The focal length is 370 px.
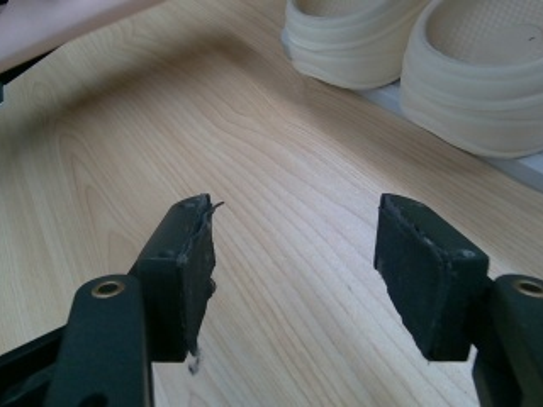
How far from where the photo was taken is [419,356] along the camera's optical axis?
0.531ft

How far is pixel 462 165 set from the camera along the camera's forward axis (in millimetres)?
204

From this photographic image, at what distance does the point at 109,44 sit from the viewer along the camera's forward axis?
40.9 centimetres

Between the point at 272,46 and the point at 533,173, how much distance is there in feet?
0.725

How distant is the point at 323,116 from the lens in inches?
10.05

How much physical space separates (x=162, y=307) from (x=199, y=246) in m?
0.015

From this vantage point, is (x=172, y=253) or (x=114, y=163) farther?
(x=114, y=163)

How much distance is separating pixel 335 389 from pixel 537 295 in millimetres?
121

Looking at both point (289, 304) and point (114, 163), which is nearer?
point (289, 304)

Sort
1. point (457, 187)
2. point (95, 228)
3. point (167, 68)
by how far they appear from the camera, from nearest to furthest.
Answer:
point (457, 187) → point (95, 228) → point (167, 68)

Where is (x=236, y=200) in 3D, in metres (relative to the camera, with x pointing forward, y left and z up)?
(0.238, 0.023, 0.002)

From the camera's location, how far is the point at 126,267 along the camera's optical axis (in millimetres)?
237

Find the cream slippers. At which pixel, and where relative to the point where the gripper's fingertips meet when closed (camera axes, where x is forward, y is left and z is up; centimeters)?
[448,58], offset (4.9, -7.0, 7.0)

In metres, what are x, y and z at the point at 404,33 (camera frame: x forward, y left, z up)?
(0.205, -0.074, 0.095)

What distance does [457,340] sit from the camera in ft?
0.249

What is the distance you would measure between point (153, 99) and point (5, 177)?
6.16 inches

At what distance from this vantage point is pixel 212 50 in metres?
0.339

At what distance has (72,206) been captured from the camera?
0.934 ft
